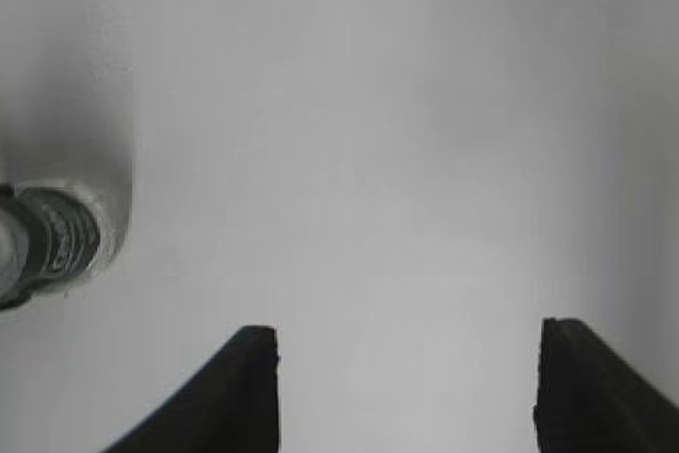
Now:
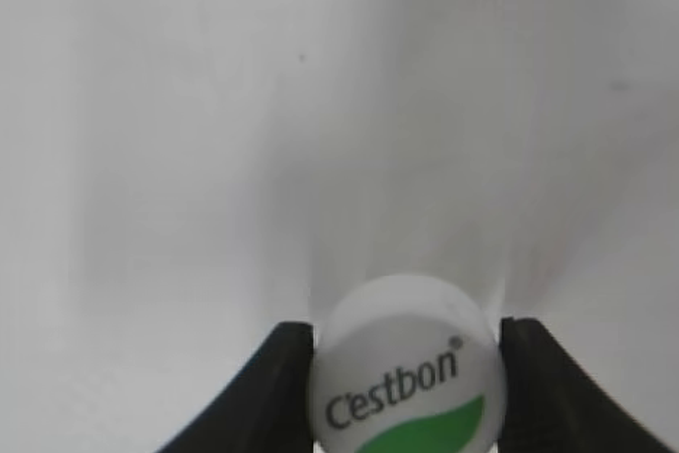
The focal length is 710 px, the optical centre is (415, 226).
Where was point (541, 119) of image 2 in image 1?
[453, 144]
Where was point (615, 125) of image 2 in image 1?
[481, 145]
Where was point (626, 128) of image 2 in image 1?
[485, 145]
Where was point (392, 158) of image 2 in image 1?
[400, 163]
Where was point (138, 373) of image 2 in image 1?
[306, 255]
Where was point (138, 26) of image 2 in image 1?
[309, 122]
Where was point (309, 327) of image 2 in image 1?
on the gripper
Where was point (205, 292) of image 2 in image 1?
[332, 220]
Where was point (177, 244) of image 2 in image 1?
[321, 201]
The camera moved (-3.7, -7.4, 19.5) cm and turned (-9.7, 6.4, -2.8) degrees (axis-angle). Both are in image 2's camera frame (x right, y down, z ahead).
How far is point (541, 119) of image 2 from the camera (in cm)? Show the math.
Same point in image 1: (453, 144)
Lens distortion: small
Without the rotation = (453, 144) rotated by (9.7, -6.4, 2.8) degrees = (381, 19)
Shift in x = 381 - 541 = -160 px
Pixels from centre = 381 - 415 = -34 px
Depth = (focal length × move right - pixels from centre × move ahead) / shift = (710 × (-3.7) - (-34) × 19.5) / (-160) = (-2627 - (-663)) / (-160) = -1964 / (-160) = 12.3 cm
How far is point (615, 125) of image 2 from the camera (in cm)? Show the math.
Same point in image 1: (481, 145)
Lens distortion: small
Without the rotation = (481, 145) rotated by (9.7, -6.4, 2.8) degrees = (409, 22)
Shift in x = 409 - 615 = -206 px
Pixels from centre = 409 - 415 = -6 px
Depth = (focal length × move right - pixels from centre × move ahead) / shift = (710 × (-3.7) - (-6) × 19.5) / (-206) = (-2627 - (-117)) / (-206) = -2510 / (-206) = 12.2 cm
